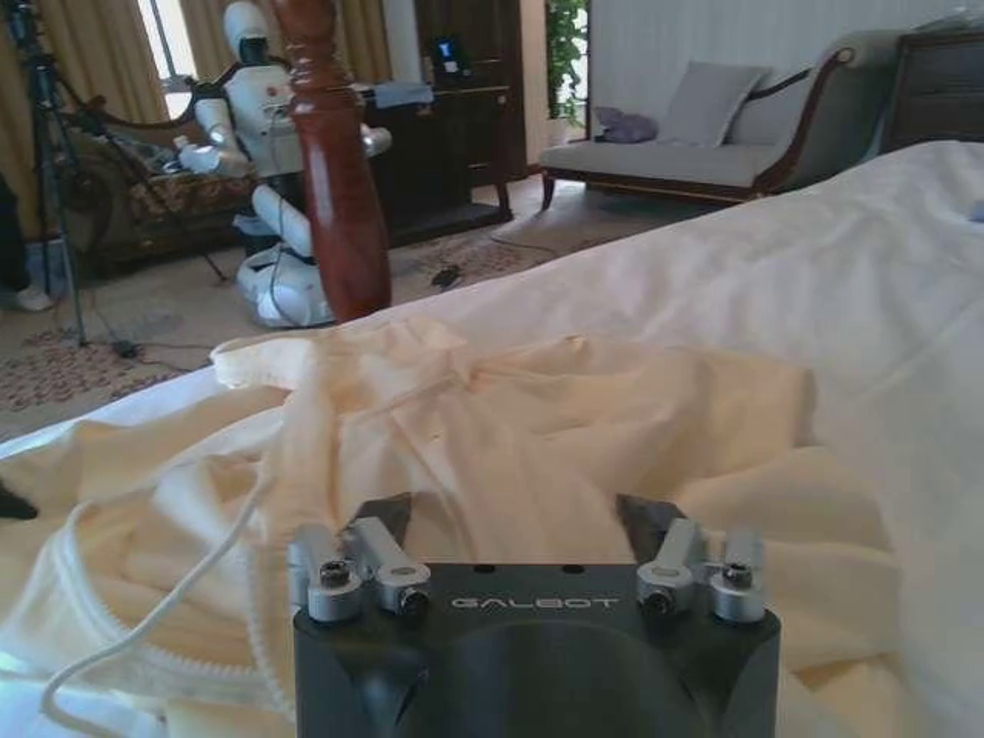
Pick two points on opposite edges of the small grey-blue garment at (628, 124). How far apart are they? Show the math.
Physical size ~ 33.9 cm
Edge pixels: (601, 124), (655, 124)
Apparent size = 655 - 601 = 54 px
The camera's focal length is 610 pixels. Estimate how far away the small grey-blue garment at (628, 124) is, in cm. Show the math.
Depth = focal length * physical size / apparent size = 610 * 33.9 / 54 = 382.9 cm
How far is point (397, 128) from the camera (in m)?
3.10
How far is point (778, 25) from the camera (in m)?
3.19
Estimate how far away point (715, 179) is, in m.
2.99
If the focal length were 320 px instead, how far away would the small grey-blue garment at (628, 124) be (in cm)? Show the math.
Depth = focal length * physical size / apparent size = 320 * 33.9 / 54 = 200.9 cm
